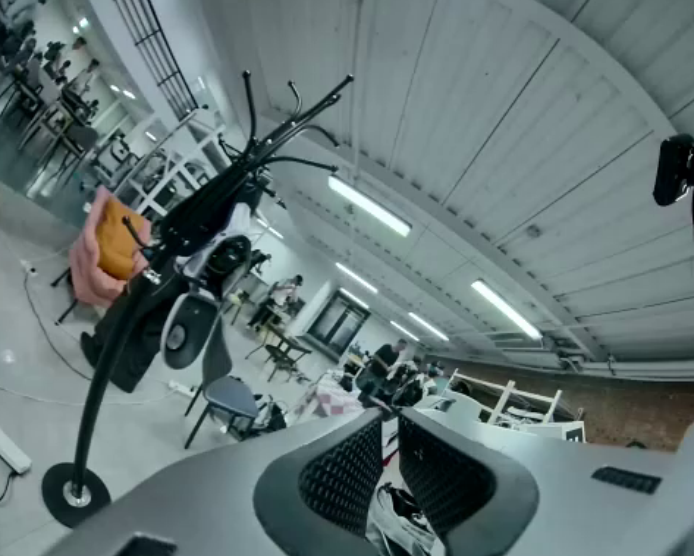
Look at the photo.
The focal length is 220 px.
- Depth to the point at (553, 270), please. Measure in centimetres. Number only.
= 170
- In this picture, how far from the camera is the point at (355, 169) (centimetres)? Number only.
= 243
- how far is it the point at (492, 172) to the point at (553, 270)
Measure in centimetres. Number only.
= 126
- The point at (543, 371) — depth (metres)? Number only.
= 2.68
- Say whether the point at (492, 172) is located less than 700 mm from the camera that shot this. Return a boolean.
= False
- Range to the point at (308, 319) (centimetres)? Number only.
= 401
